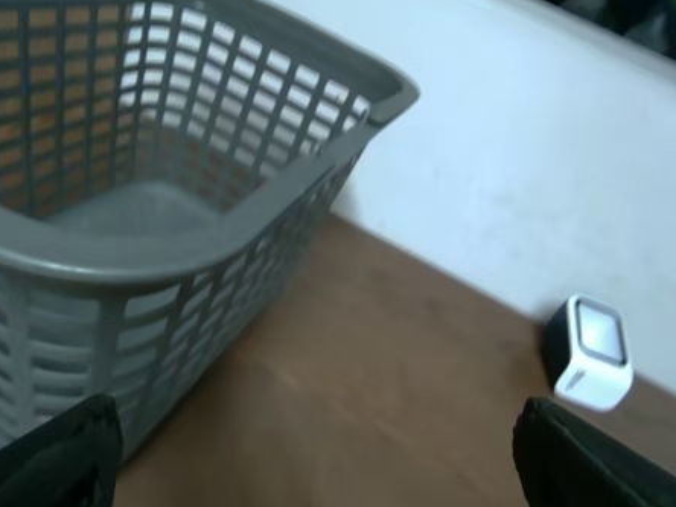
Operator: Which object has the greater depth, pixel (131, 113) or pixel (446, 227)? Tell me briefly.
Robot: Probably pixel (446, 227).
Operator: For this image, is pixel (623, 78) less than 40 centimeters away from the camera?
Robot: no
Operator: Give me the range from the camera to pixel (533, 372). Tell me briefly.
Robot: Somewhere near 67.2 centimeters.
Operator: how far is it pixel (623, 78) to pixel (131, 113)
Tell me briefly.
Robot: Straight line: 57.3 centimeters.
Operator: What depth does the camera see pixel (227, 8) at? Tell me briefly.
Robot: Its depth is about 49.5 centimeters.
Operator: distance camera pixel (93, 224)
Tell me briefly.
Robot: The depth is 52.5 centimeters.
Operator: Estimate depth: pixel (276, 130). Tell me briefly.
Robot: I'd say 54.2 centimeters.
